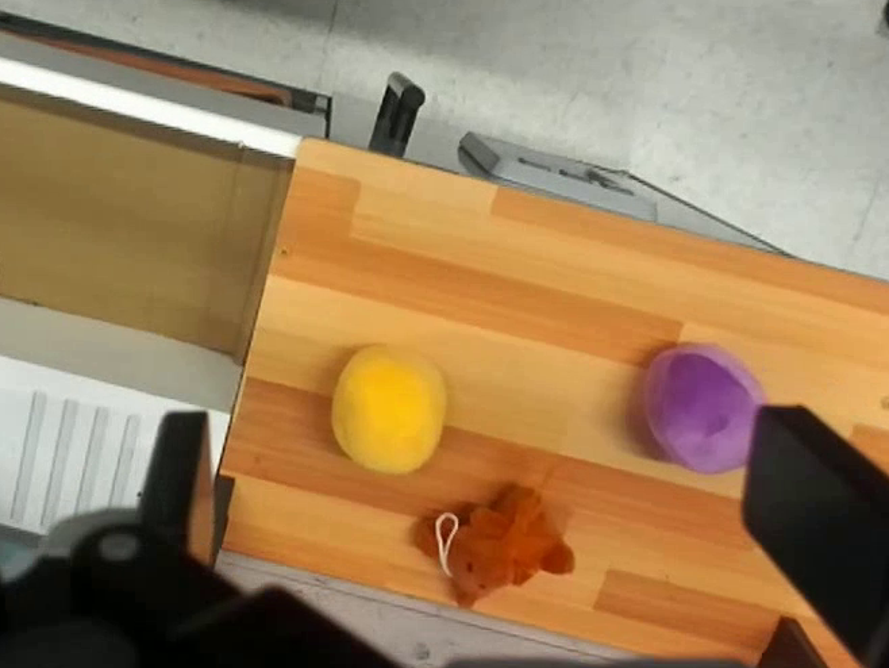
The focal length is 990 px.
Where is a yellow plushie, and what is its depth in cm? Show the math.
Pixel: (389, 407)
Edge pixels: (373, 470), (402, 352)
Apparent span = sqrt((402 - 373)**2 + (470 - 352)**2) = 122 px
Real span ~ 6.5 cm
Depth = focal length * real span / apparent span = 990 * 6.5 / 122 = 52.7 cm
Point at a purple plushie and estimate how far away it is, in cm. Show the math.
Pixel: (704, 407)
Edge pixels: (678, 465), (713, 346)
Apparent span = sqrt((713 - 678)**2 + (465 - 346)**2) = 124 px
Real span ~ 6.3 cm
Depth = focal length * real span / apparent span = 990 * 6.3 / 124 = 50.3 cm
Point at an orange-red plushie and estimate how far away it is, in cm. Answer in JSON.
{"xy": [497, 545], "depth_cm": 54.0}
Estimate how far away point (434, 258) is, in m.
0.538
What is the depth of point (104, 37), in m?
1.053
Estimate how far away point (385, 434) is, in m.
0.514
